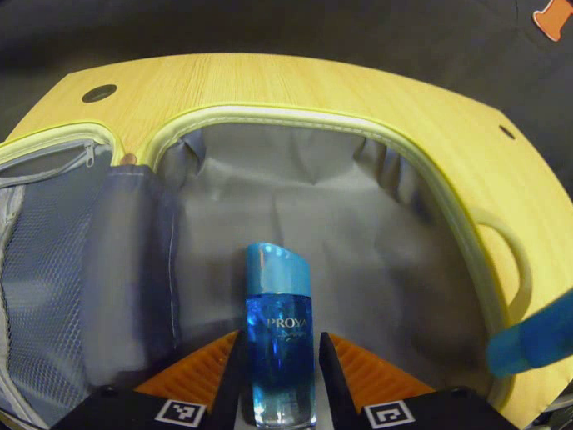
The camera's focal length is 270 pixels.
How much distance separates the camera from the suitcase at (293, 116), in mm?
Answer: 217 millimetres.
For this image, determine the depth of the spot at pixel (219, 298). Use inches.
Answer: 7 inches.
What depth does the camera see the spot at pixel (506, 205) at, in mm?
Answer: 322 millimetres.
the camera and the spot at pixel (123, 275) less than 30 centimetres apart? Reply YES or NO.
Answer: YES.
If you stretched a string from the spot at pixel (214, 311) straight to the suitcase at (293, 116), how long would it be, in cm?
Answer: 19 centimetres.
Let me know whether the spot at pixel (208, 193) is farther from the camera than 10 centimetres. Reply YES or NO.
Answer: YES.
